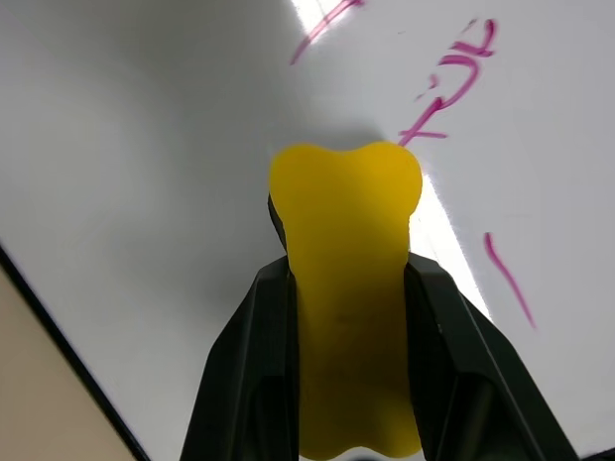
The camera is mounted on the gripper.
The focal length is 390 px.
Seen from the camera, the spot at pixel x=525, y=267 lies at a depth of 11.9 cm.
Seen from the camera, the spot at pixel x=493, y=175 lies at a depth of 11.2 cm.
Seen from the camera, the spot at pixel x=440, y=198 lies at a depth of 11.4 cm.
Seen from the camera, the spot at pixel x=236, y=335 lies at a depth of 6.8 cm.
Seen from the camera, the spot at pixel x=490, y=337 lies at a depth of 6.6 cm.
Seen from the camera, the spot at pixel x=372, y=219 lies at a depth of 8.1 cm.
